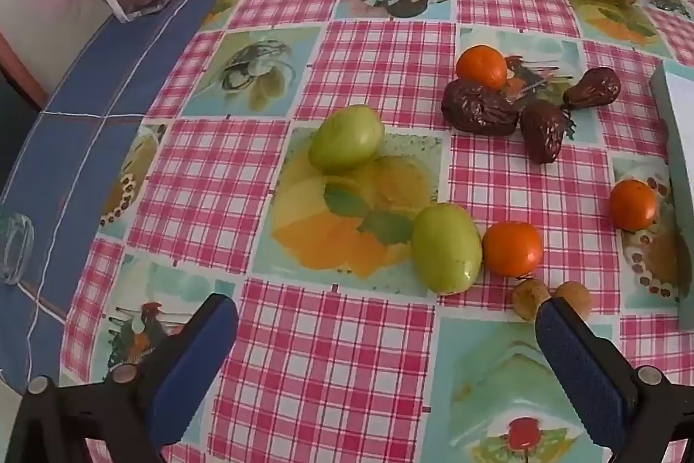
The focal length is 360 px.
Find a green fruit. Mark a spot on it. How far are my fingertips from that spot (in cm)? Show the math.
Where the fingertips would meet: at (382, 284), depth ≈ 13.1 cm
Green fruit: at (447, 243), depth ≈ 18.5 cm
Forward = object depth - fingertip depth = 18.5 - 13.1 = 5.4 cm
Right of the fingertips ≈ 3.4 cm
Down from the fingertips ≈ -0.8 cm
Total distance = sqrt(forward^2 + right^2 + down^2) = sqrt(5.4^2 + 3.4^2 + (-0.8)^2) = 6.4 cm
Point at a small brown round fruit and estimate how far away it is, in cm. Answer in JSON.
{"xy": [531, 292], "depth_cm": 18.2}
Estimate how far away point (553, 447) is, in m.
0.150
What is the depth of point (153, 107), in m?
0.302
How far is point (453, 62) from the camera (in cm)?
28.6
